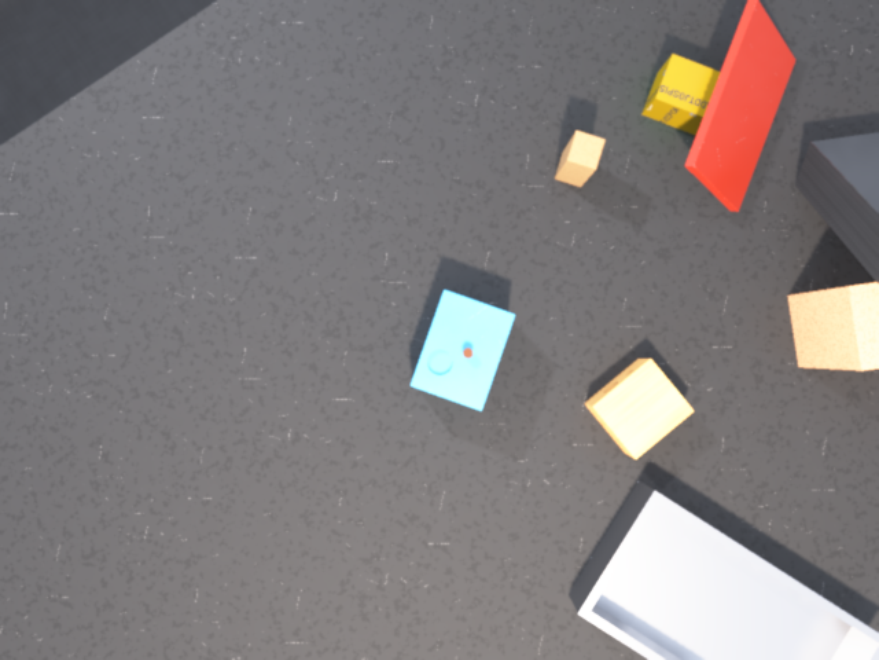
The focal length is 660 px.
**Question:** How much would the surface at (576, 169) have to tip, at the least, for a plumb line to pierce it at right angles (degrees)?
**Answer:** 89

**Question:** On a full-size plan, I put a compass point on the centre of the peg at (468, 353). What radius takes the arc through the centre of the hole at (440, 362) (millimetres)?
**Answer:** 24

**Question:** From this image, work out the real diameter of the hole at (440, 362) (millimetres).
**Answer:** 21

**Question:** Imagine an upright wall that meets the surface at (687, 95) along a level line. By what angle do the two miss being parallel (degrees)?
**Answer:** 90

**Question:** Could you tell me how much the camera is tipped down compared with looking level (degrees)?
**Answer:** 88

